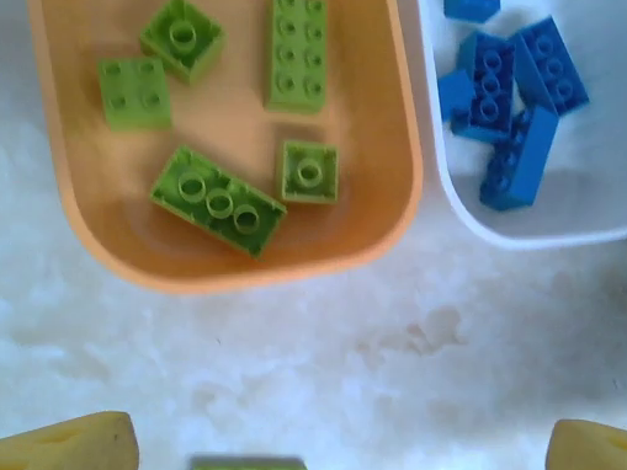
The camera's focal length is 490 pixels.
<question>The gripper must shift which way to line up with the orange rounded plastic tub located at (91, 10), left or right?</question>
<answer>left</answer>
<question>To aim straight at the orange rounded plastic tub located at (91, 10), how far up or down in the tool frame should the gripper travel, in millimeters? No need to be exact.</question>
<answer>81 up</answer>
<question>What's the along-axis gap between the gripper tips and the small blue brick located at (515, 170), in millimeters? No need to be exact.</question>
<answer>226</answer>
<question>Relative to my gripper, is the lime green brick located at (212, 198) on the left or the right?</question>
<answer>left</answer>
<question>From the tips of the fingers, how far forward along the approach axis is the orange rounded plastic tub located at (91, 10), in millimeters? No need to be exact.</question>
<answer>217</answer>
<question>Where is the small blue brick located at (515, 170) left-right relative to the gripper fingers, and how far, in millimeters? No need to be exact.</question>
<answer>107 to the right</answer>
